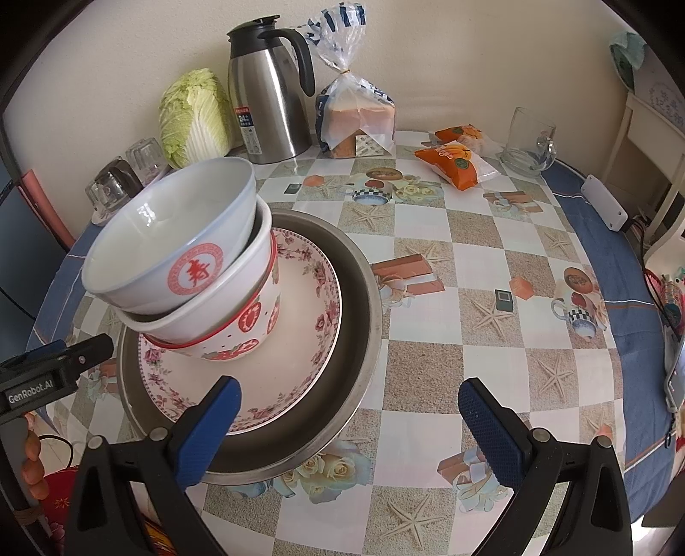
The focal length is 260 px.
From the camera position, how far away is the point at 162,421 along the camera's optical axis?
13.7 cm

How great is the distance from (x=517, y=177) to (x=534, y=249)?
183mm

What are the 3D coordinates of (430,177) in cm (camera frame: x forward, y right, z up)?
(34.7, 12.4, 18.5)

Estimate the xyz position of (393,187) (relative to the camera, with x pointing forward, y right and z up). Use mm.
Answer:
(335, 63, 156)

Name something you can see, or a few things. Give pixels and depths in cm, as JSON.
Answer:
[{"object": "table", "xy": [471, 342], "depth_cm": 21.6}, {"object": "floral plate", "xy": [295, 342], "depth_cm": 19.8}, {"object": "metal pan", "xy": [364, 308], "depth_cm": 17.4}]

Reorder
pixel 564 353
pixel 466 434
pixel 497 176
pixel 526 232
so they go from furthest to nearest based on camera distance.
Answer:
1. pixel 497 176
2. pixel 526 232
3. pixel 564 353
4. pixel 466 434

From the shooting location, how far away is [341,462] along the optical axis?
0.17 meters

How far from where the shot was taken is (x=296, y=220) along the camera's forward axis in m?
0.23

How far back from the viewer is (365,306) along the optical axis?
0.17 m

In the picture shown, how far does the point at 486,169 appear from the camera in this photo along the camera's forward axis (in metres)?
0.31

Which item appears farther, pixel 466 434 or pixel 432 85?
pixel 432 85

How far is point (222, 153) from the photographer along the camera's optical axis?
16.46 inches

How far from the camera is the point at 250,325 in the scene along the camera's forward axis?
147mm

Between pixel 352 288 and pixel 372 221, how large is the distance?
147 millimetres

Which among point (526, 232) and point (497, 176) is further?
point (497, 176)

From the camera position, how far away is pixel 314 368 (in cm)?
16.4

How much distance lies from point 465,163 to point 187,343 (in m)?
0.38

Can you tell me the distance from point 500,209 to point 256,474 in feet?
1.29
